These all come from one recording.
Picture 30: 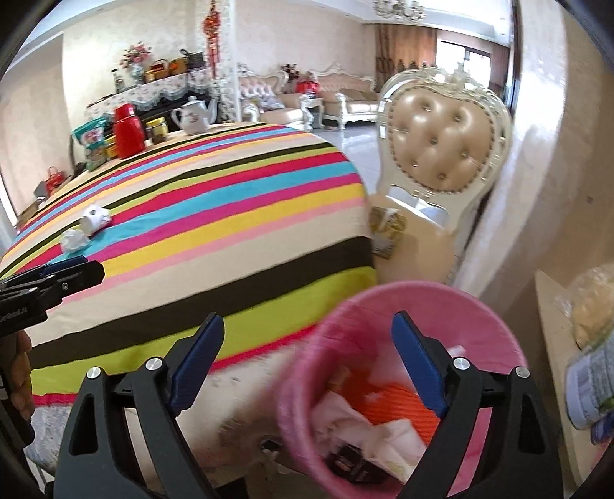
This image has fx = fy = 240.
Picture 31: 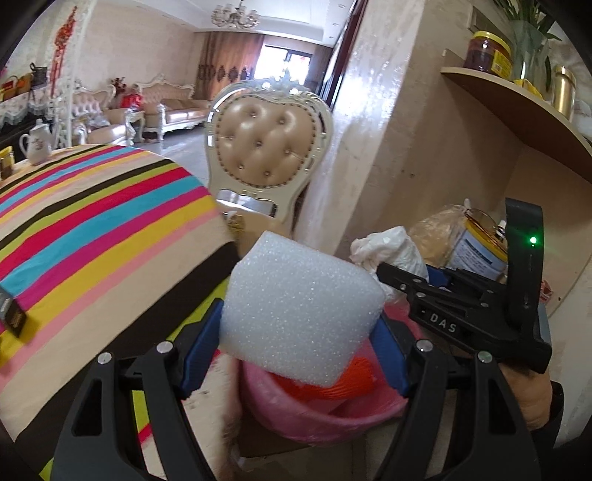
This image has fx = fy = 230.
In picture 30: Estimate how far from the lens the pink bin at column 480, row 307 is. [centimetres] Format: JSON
{"estimate_cm": 20.4}
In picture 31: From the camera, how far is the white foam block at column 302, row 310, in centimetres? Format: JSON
{"estimate_cm": 9.2}
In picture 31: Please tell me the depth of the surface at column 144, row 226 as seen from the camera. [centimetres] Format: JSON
{"estimate_cm": 31.3}
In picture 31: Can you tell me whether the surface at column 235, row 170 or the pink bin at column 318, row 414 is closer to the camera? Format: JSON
{"estimate": "pink bin at column 318, row 414"}
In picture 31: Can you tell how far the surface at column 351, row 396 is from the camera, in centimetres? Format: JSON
{"estimate_cm": 27.8}
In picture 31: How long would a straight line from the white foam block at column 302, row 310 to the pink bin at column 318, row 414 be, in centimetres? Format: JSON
{"estimate_cm": 13.5}
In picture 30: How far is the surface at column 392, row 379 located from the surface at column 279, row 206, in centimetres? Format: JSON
{"estimate_cm": 29.6}
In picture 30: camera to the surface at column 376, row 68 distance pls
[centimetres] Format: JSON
{"estimate_cm": 411.7}
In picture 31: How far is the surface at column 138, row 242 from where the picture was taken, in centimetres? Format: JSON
{"estimate_cm": 28.1}
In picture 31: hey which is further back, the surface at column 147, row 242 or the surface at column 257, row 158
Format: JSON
{"estimate": "surface at column 257, row 158"}
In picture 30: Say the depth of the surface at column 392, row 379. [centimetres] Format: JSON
{"estimate_cm": 24.9}
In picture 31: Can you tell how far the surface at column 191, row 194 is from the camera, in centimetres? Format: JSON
{"estimate_cm": 42.9}
